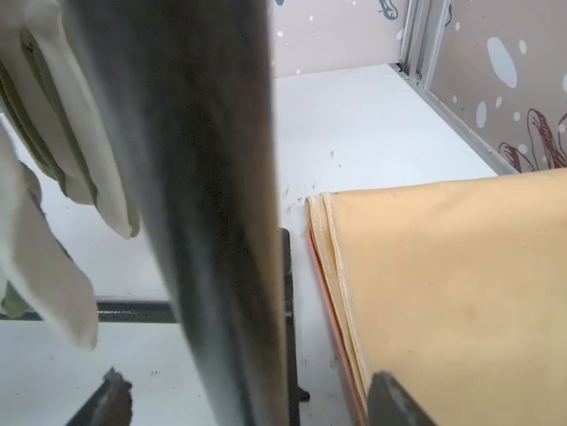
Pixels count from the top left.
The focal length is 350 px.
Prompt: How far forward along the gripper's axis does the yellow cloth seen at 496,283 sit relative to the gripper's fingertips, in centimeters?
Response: 11.5 cm forward.

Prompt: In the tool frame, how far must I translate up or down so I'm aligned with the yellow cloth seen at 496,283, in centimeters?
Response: It's 6.4 cm down.

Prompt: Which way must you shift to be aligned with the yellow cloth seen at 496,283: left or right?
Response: The yellow cloth seen at 496,283? right.

